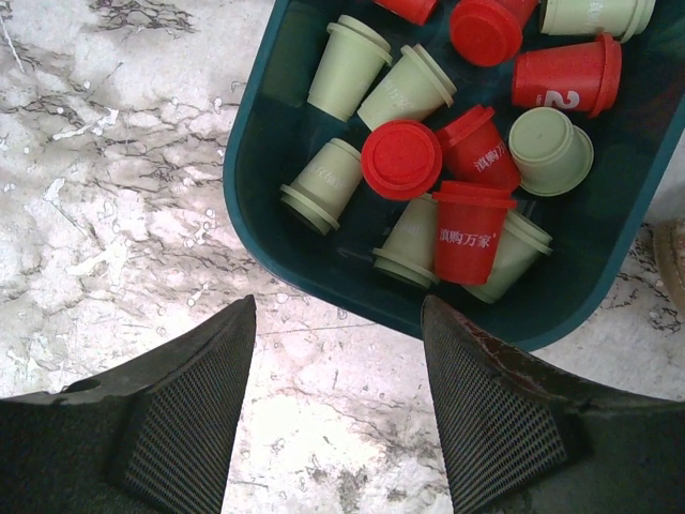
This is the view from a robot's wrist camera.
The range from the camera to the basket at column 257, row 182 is 8 inches.
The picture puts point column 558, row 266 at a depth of 8 inches.
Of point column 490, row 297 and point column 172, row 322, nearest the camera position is point column 490, row 297.
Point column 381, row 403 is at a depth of 10 inches.
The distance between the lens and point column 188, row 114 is 10 inches.
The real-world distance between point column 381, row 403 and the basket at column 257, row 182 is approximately 6 inches.
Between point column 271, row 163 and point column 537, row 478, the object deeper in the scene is point column 271, row 163.
